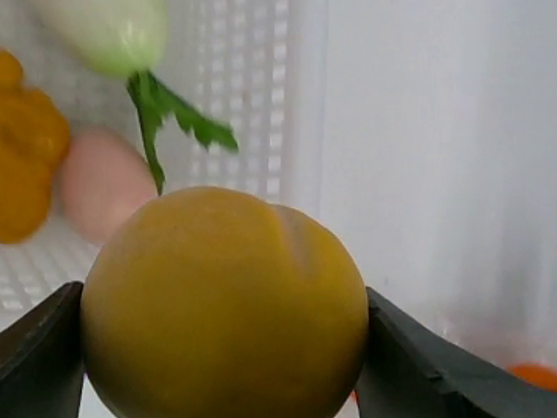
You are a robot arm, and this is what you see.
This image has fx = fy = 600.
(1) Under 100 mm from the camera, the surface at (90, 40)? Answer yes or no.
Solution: No
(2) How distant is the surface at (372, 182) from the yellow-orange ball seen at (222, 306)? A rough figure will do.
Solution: Around 335 mm
